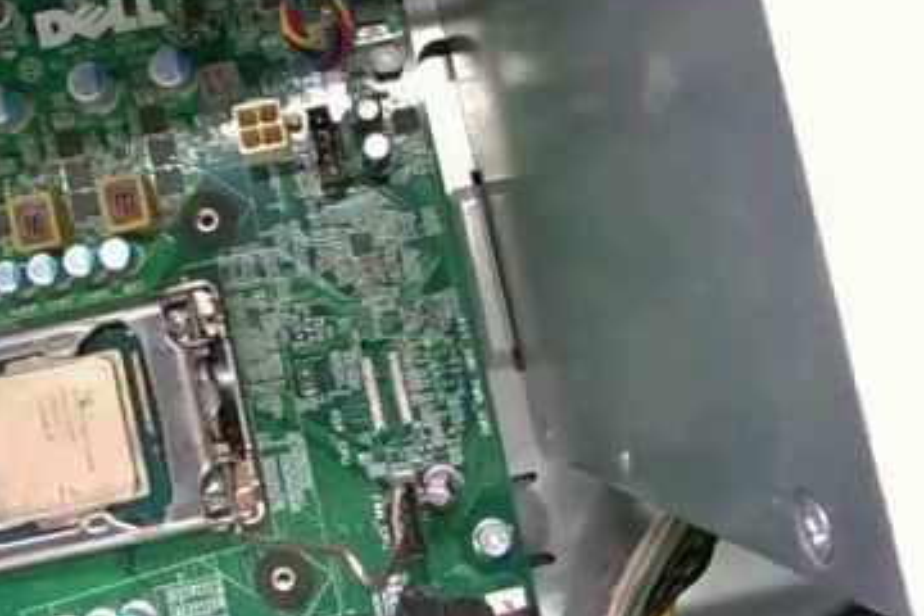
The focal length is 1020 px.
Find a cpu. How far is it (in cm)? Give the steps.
Location: (57, 437)
Opposite edges: (40, 364), (71, 523)
Apparent span = √((71 - 40)² + (523 - 364)²) = 162 px
Real span ≈ 3.3 cm
Depth = focal length × real span / apparent span = 1020 × 3.3 / 162 = 20.8 cm
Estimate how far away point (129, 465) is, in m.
0.205
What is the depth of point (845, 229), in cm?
7.1
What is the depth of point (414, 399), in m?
0.214
